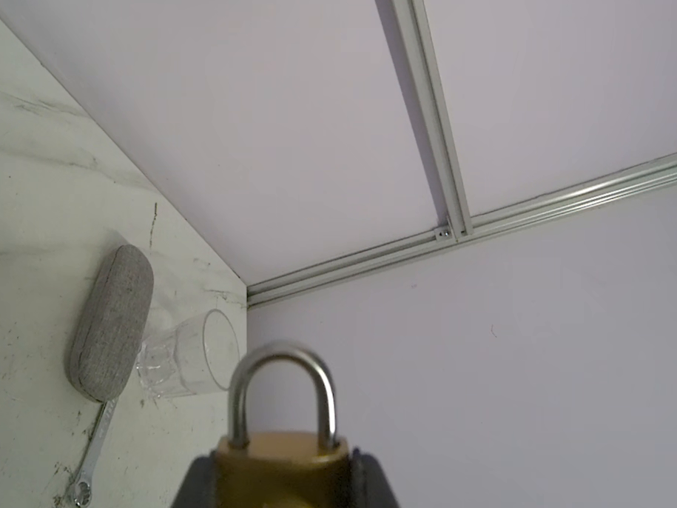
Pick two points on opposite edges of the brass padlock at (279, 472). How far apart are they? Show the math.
Physical size ≈ 2.2 cm
Edge pixels: (216, 472), (348, 472)
Apparent size = 348 - 216 = 132 px
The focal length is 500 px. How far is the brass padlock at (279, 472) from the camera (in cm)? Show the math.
Distance from the camera = focal length × physical size / apparent size = 500 × 2.2 / 132 = 8.3 cm
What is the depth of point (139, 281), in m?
0.54
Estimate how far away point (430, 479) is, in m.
0.69
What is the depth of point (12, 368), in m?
0.40
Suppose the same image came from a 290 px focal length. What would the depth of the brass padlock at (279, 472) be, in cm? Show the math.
Distance from the camera = focal length × physical size / apparent size = 290 × 2.2 / 132 = 4.8 cm
